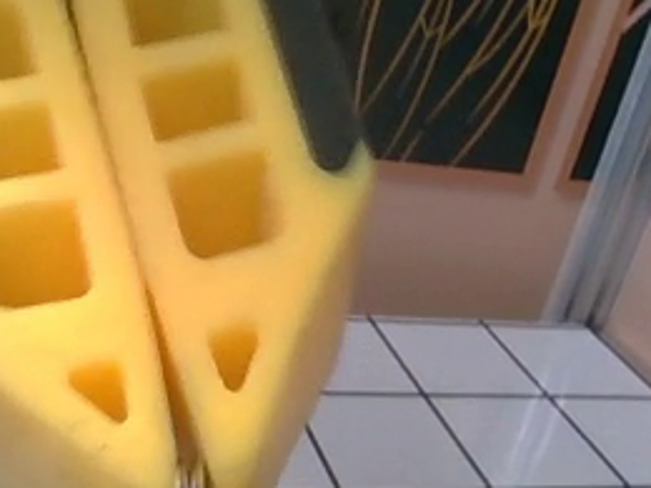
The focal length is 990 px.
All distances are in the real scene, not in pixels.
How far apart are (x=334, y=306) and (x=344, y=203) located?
0.010m

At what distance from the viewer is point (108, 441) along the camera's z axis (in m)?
0.085

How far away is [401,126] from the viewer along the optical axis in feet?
2.608

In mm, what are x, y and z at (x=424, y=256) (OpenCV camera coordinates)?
(80, 11, 852)

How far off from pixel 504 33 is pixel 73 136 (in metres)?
0.730

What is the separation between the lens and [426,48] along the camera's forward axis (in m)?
0.775

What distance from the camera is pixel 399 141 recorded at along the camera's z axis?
2.629 feet

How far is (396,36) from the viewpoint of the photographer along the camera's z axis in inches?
29.97

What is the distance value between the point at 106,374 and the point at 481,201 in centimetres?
77.8

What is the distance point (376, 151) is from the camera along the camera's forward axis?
2.621 feet

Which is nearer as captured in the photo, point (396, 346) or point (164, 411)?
point (164, 411)

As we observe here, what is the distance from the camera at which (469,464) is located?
639mm

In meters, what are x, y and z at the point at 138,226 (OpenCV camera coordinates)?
(-0.018, -0.002, 0.094)

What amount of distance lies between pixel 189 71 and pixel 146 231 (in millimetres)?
18

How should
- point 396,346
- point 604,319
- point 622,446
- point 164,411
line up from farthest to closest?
point 604,319 → point 396,346 → point 622,446 → point 164,411

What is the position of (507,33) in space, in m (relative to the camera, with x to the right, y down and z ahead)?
(0.137, -0.162, 0.792)

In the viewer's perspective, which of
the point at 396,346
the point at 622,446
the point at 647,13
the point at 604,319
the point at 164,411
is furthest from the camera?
the point at 604,319

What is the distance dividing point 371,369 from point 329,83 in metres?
0.628

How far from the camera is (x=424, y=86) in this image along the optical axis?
0.788 metres

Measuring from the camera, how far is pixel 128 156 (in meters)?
0.096

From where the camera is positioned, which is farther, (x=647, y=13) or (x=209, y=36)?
(x=647, y=13)

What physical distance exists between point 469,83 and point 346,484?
35.4 cm

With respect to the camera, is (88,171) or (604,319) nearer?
(88,171)
